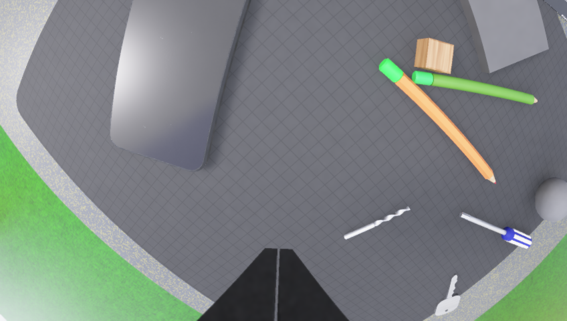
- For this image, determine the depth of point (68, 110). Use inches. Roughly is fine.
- It's 6 in away.
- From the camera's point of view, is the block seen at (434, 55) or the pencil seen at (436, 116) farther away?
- The farther one is the pencil.
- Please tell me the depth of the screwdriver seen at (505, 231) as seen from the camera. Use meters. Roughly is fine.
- About 0.18 m from the camera.
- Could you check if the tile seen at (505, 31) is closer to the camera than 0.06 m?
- No.
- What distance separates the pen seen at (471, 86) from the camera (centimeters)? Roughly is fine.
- About 14 cm.
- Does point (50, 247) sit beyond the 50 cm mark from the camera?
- Yes.
